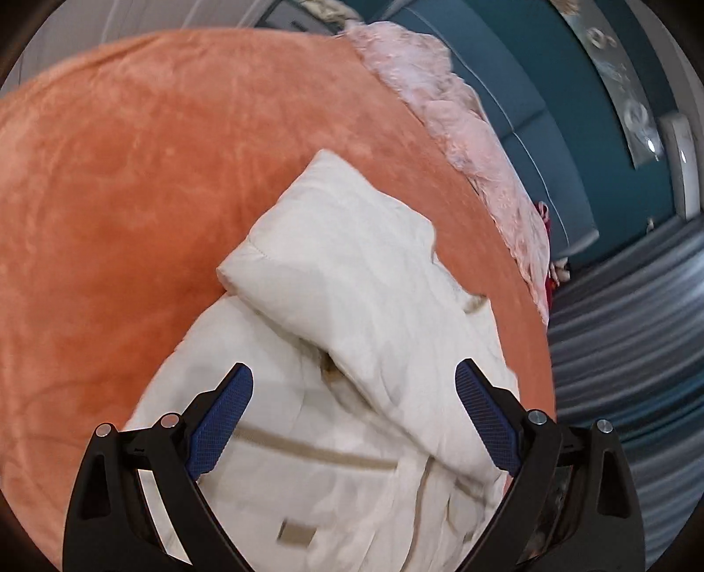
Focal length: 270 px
Query: How far off is the orange bedspread at column 132, row 198 from whoever took this picture? I need it in meters. Return JSON.
Result: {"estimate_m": 0.141}
Query: how far away is the cream padded jacket at column 352, row 308 from the camera in this shot
I need it in meters. Return JSON.
Result: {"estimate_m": 0.193}
Query: Point column 266, row 377 is how far from the camera? I need it in meters. Return JSON.
Result: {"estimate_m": 0.159}
Query: Estimate the camera's range to point column 124, row 260. I need it in meters. Return JSON.
Result: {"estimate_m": 0.130}
Query: Find how much deeper point column 518, row 296 is than point column 246, row 135 in this image. I need it in meters. Return JSON.
Result: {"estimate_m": 0.655}
Query: Measure the straight-line distance from the cream padded jacket at column 352, row 308 to the orange bedspread at column 132, row 198. I need it in meters. Return JSON.
Result: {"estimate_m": 0.186}
Query: How much is the distance from point column 540, row 350 to point column 277, row 492? I need it in meters. Return JSON.
Result: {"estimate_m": 1.197}
Query: How far is point column 277, row 492 from me, looking through this camera? I need it in meters. Return JSON.
Result: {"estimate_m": 0.129}
